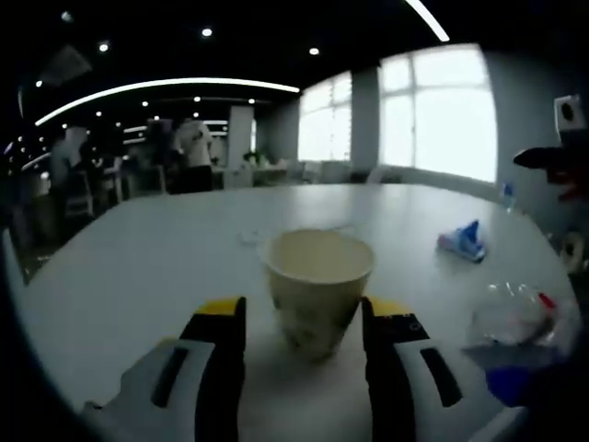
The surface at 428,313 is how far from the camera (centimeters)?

15.2

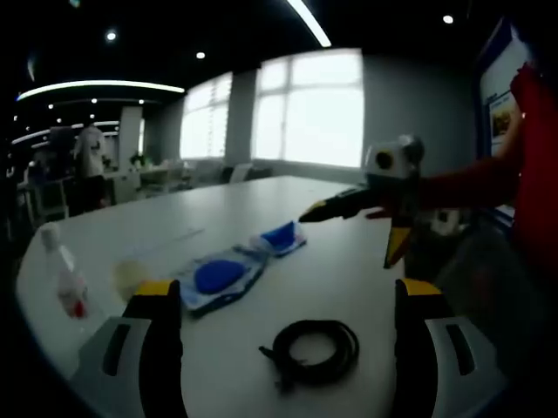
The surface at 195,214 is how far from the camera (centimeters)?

66.6

